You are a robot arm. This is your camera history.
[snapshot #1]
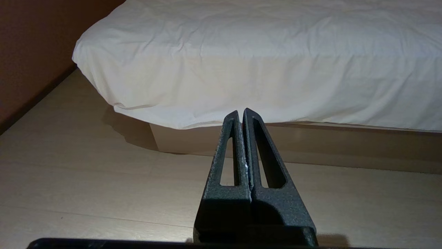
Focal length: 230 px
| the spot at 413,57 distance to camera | 57cm |
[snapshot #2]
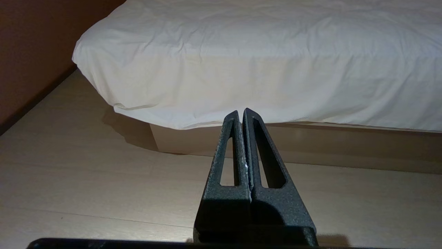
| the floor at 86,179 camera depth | 97cm |
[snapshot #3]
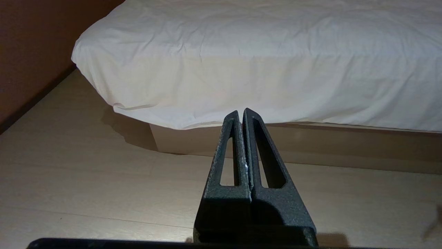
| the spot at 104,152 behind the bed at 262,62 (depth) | 45cm |
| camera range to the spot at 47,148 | 110cm |
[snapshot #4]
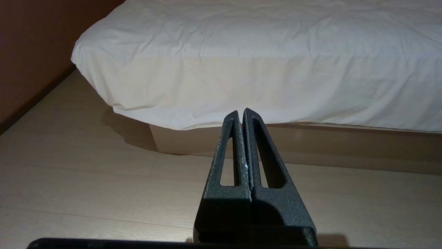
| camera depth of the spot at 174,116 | 76cm |
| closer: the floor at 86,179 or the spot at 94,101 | the floor at 86,179 |
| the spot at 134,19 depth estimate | 71cm |
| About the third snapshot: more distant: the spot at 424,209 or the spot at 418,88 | the spot at 424,209 |
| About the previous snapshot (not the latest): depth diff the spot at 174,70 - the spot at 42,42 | -70cm |
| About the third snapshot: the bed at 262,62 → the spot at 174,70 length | 26cm |
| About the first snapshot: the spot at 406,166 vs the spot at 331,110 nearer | the spot at 331,110 |
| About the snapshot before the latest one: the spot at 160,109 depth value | 76cm |
